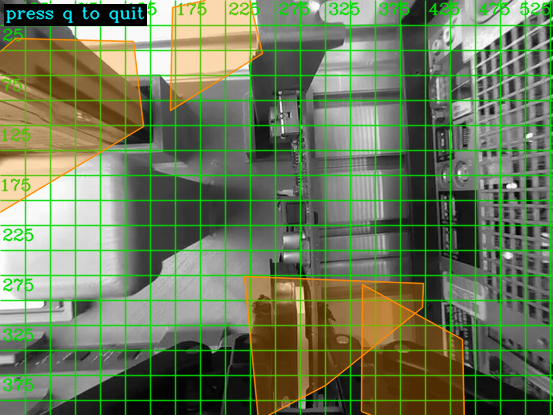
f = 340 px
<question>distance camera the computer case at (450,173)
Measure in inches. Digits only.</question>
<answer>7.0</answer>
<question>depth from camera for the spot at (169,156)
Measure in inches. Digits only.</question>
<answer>7.0</answer>
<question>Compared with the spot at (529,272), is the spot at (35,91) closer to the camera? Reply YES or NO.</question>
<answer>YES</answer>
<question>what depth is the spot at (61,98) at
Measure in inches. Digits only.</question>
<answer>4.0</answer>
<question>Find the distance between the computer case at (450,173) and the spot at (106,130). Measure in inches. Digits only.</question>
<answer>6.6</answer>
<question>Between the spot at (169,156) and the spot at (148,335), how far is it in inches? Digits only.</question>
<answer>4.4</answer>
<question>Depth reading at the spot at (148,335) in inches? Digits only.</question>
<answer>8.1</answer>
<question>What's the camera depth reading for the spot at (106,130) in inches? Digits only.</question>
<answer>5.6</answer>
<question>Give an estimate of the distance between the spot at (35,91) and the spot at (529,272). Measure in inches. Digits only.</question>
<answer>6.9</answer>
